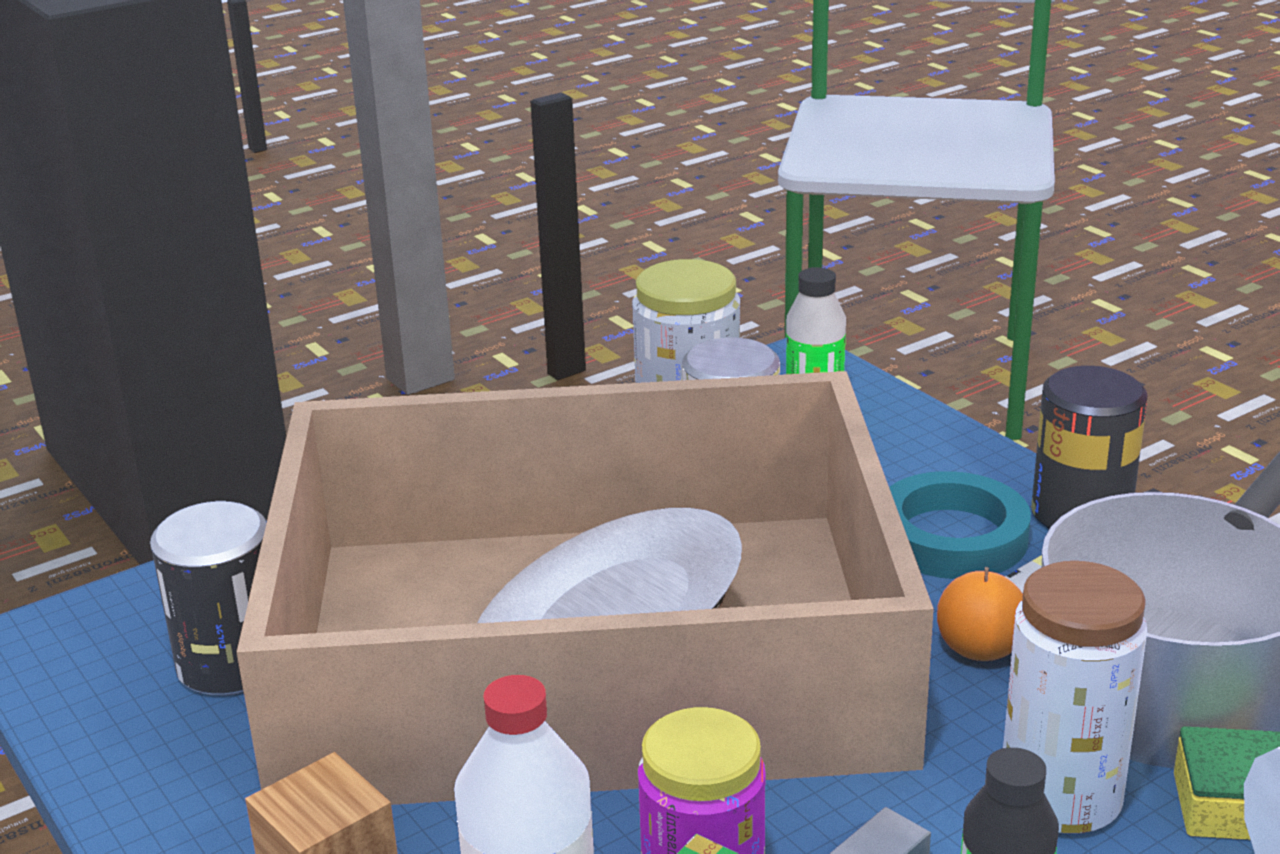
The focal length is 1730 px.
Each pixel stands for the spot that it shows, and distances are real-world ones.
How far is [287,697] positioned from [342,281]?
2666mm

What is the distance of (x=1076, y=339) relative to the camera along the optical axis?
3.262 metres

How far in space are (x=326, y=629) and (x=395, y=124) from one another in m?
1.837

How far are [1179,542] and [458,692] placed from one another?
499 millimetres

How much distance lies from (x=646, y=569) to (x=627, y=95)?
11.680 feet

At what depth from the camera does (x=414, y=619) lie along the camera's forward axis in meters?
1.207

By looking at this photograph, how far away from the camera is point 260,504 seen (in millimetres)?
2647

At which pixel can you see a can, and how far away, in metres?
(1086, 439), 1.232 metres

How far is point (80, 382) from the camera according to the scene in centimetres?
263.4

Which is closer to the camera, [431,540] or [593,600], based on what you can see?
[593,600]

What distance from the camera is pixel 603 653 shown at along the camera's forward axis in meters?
1.000

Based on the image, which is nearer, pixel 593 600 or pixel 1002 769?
pixel 1002 769

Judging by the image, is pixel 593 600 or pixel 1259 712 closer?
pixel 1259 712

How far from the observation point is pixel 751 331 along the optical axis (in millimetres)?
3332

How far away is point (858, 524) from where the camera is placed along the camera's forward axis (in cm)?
116.2

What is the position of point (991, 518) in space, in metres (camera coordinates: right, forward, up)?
(0.264, 1.298, -0.069)

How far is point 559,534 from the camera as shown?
51.05 inches

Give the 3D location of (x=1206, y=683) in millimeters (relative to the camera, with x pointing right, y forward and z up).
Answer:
(333, 1017, -151)
